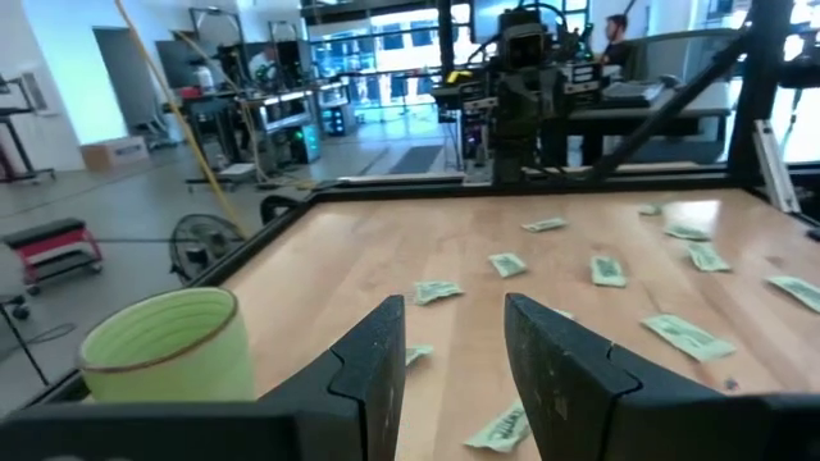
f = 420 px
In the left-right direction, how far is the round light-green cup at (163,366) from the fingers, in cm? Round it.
Left: 14 centimetres.
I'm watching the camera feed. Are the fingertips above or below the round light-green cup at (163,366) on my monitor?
Above.
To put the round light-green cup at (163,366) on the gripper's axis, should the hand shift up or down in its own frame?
Down.
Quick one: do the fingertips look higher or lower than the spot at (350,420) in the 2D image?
Higher.
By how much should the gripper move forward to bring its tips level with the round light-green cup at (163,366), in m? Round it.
0.08 metres.
